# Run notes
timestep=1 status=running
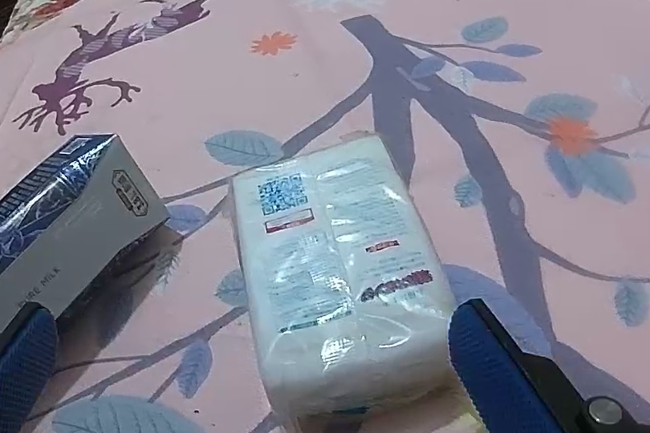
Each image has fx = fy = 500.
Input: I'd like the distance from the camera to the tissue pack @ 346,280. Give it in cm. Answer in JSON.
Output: {"estimate_cm": 14.4}
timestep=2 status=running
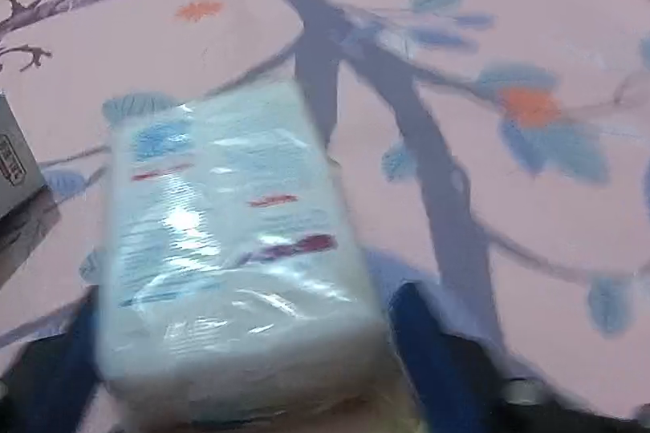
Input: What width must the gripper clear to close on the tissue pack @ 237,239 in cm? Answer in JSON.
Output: {"estimate_cm": 5.7}
